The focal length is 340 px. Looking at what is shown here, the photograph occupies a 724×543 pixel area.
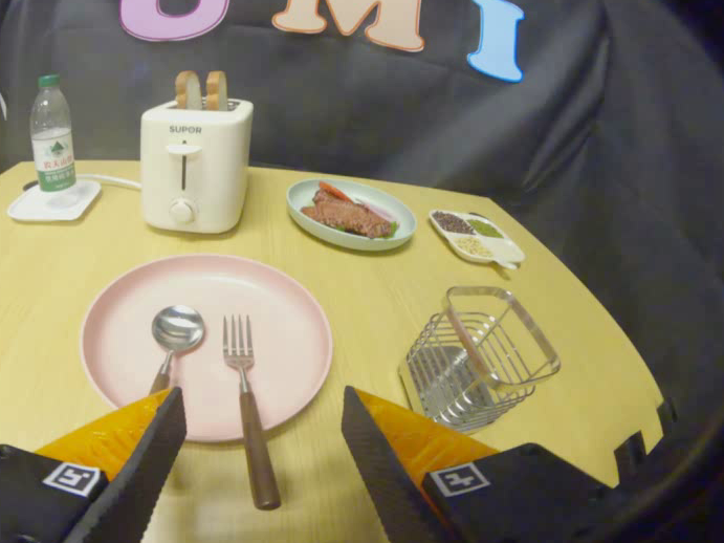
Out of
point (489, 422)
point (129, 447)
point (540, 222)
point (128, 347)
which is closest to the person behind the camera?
point (129, 447)

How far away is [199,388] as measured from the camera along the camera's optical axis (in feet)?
0.71

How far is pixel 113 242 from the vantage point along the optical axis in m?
0.32

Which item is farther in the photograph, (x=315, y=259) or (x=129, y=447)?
(x=315, y=259)

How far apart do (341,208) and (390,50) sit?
468mm

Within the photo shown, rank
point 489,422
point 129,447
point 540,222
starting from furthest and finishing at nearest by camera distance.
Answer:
point 540,222, point 489,422, point 129,447

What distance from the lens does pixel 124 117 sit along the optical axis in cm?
53.0

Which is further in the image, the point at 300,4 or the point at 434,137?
the point at 434,137

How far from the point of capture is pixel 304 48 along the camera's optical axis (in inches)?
21.84

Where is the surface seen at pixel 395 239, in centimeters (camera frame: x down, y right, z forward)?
(-4.8, 4.5, 45.2)

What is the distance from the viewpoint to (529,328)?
0.24 m

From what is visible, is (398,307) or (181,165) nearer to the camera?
(181,165)

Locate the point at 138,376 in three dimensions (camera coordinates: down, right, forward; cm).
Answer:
(9.2, -15.8, 20.1)

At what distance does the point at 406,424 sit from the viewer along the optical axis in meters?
0.12

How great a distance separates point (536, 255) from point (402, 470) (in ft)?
2.17

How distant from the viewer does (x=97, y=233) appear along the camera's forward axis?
319 mm

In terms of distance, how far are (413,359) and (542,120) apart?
2.764 feet

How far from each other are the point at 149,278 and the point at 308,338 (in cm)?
16.4

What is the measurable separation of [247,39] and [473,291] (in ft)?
2.20

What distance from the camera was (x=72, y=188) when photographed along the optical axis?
33.2 centimetres

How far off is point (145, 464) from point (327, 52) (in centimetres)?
76.8

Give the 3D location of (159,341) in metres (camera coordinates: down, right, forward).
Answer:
(0.065, -0.155, 0.230)

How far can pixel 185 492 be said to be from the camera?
5.87 inches
